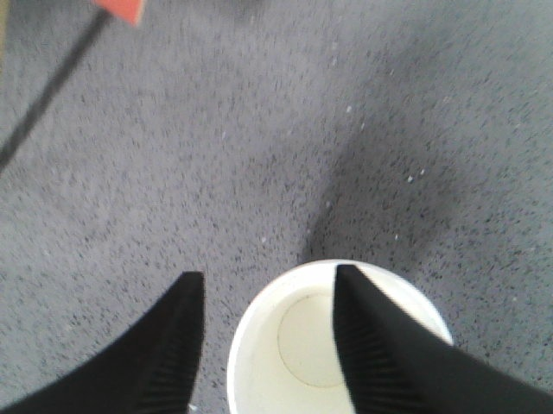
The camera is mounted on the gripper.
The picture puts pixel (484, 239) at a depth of 0.30 metres.
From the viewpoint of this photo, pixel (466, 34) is 0.35 metres away.
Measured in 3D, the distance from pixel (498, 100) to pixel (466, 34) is 0.06 metres.
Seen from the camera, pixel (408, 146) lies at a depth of 0.32 metres.
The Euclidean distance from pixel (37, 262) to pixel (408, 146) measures 0.28 metres.
